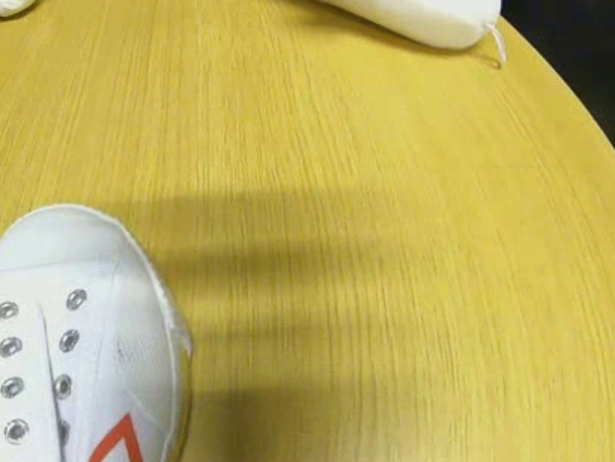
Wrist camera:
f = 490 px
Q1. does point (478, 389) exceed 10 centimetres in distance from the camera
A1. Yes

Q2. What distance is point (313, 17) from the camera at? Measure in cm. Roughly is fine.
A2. Estimated at 38 centimetres.

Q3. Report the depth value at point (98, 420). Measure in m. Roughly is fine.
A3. It's 0.13 metres away.

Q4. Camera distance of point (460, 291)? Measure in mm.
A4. That's 225 millimetres.

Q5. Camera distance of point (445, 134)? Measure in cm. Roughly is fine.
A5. Somewhere near 29 centimetres.

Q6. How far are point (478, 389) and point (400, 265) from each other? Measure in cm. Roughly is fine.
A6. It comes to 7 centimetres.

